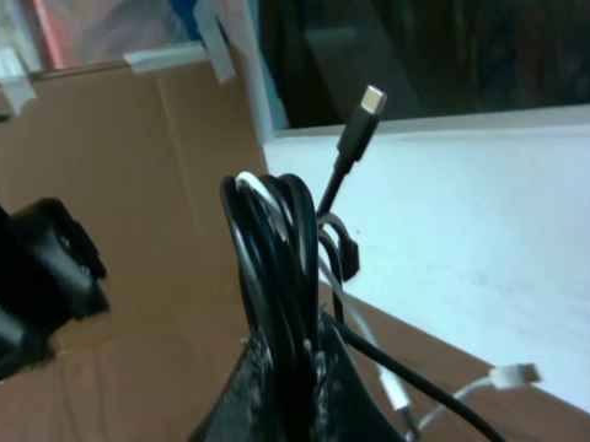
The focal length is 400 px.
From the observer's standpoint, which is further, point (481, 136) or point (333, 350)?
point (481, 136)

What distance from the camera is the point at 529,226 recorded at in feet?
1.655

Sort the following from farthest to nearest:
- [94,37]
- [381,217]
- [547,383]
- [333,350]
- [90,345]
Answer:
[90,345], [94,37], [381,217], [547,383], [333,350]

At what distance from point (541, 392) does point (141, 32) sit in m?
1.014

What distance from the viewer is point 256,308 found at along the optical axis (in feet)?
0.278

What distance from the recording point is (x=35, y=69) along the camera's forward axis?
31.53 inches

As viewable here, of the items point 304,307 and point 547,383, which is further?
point 547,383

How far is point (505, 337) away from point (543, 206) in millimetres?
214

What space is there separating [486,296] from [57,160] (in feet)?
2.836

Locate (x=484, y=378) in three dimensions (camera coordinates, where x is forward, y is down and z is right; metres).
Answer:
(0.600, 0.236, 0.283)

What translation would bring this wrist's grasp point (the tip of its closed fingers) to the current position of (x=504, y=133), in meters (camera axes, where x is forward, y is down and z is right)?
(0.403, -0.143, 0.262)

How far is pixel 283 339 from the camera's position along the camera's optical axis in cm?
8.0

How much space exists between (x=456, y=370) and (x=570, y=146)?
1.223 feet

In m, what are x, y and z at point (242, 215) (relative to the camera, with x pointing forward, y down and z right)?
(0.092, -0.001, -0.012)

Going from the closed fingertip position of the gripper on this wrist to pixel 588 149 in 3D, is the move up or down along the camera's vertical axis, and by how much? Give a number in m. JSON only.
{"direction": "up", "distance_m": 0.110}

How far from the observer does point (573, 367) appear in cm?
51.1

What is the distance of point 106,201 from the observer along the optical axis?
0.898 meters

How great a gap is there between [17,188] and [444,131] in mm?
828

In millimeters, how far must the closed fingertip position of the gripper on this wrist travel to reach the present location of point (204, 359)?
753

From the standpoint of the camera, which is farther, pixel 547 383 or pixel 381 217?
pixel 381 217

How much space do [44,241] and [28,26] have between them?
0.822m

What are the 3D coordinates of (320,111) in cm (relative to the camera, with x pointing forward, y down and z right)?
(93.2, -25.7, 5.8)

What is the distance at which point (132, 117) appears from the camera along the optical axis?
900mm

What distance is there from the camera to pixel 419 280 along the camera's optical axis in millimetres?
707

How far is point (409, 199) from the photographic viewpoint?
0.668m

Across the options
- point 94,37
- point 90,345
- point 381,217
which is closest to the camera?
point 381,217

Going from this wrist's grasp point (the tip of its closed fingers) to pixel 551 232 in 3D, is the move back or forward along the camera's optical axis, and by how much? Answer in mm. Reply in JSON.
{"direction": "forward", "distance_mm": 388}
